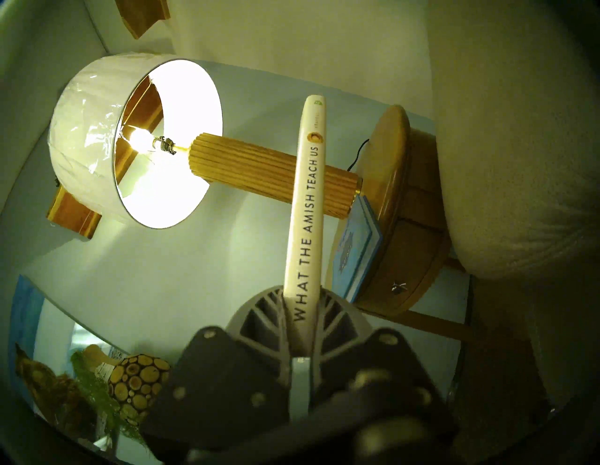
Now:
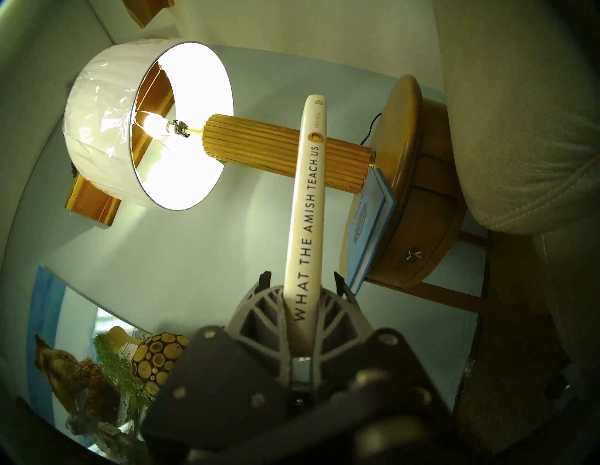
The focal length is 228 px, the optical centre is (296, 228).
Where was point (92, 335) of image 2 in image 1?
[69, 351]
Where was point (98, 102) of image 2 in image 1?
[84, 115]
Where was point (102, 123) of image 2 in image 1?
[86, 137]
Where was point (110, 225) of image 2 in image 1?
[90, 238]
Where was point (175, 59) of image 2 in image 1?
[166, 75]
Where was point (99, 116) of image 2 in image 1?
[84, 129]
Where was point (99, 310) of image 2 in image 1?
[75, 327]
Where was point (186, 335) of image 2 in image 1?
[165, 358]
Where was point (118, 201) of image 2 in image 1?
[99, 216]
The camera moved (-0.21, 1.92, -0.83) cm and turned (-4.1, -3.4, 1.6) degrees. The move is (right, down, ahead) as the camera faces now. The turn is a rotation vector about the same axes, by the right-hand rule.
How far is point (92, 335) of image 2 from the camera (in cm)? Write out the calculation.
Match in image 1: (69, 351)
Lens distortion: too large to triangulate
Depth ≈ 81.3 cm
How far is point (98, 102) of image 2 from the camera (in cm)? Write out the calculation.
Match in image 1: (84, 115)
Lens distortion: too large to triangulate
Depth ≈ 38.5 cm
